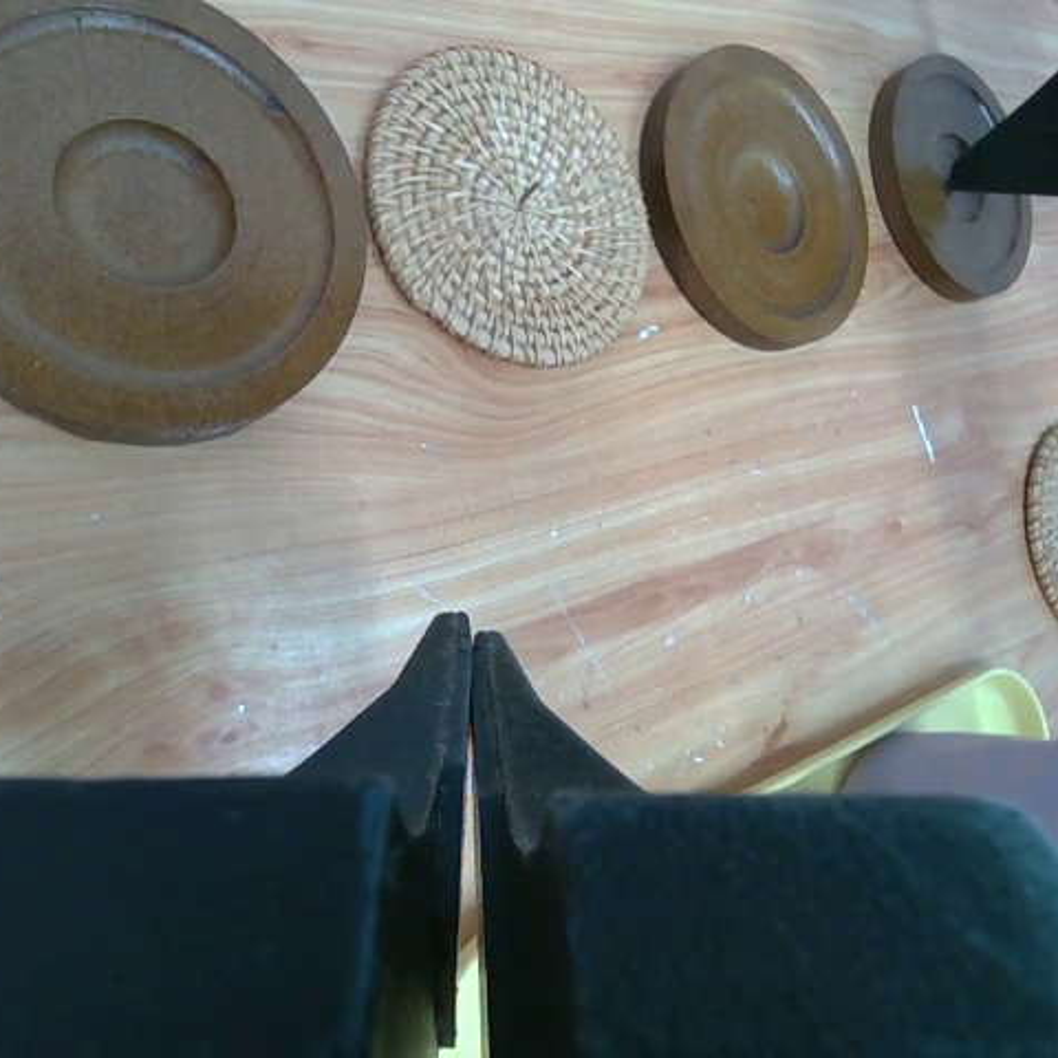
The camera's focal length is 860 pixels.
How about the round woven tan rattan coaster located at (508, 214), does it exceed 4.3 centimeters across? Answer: Yes
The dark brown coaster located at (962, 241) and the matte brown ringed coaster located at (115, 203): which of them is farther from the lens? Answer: The dark brown coaster
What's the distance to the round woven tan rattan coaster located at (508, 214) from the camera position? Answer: 25.6 centimeters
